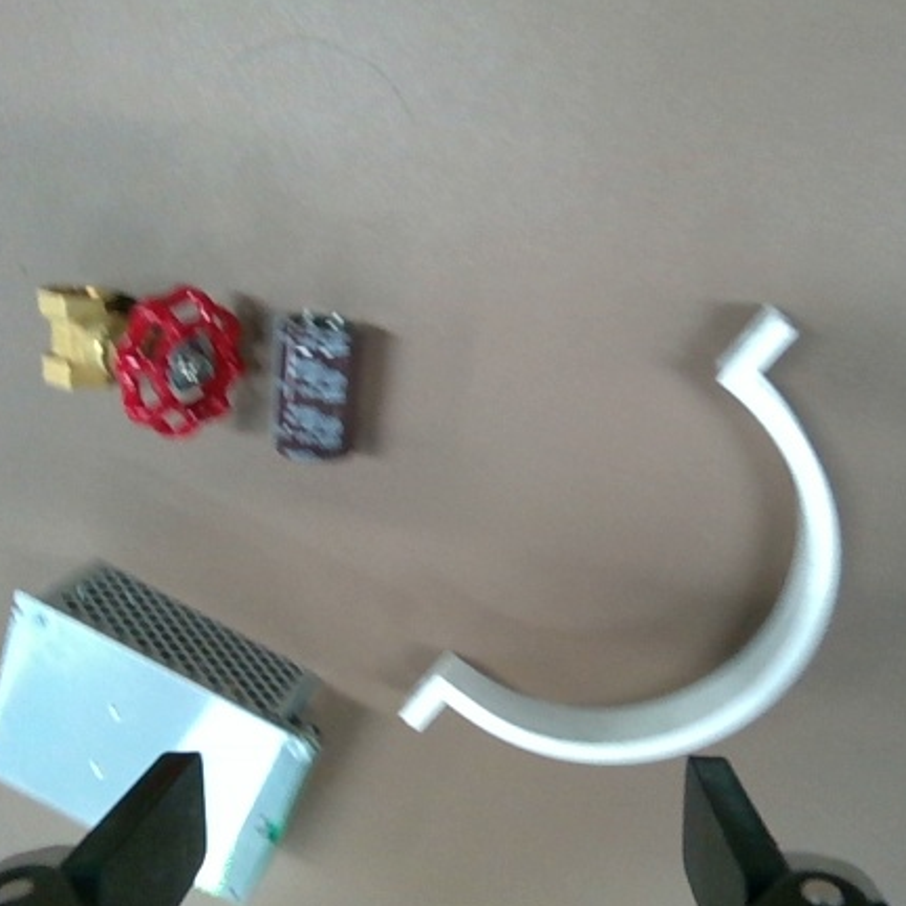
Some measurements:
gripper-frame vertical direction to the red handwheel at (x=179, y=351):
up
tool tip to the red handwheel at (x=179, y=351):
0.173 m
